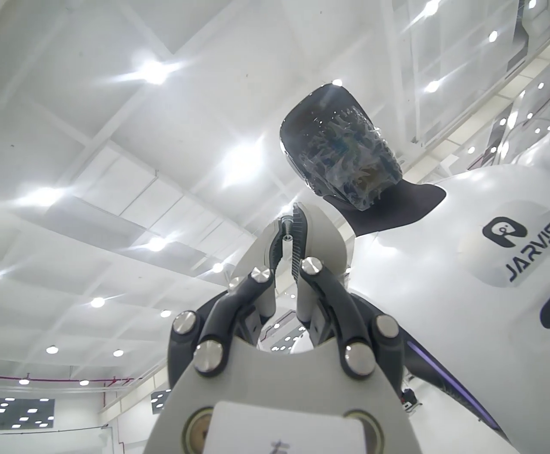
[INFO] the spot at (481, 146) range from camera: 385.3 centimetres
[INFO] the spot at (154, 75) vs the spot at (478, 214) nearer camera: the spot at (478, 214)
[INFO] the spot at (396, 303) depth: 23.5 centimetres
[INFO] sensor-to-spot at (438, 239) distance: 23.2 centimetres
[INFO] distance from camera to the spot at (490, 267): 18.4 centimetres
